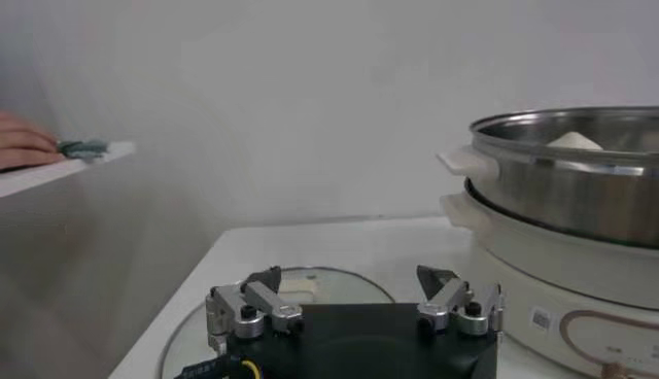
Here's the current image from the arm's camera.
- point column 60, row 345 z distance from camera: 86cm
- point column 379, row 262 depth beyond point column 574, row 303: 26cm
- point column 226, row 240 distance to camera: 66cm
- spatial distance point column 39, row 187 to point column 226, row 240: 44cm
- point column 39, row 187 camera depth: 72cm
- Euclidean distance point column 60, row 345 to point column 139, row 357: 71cm
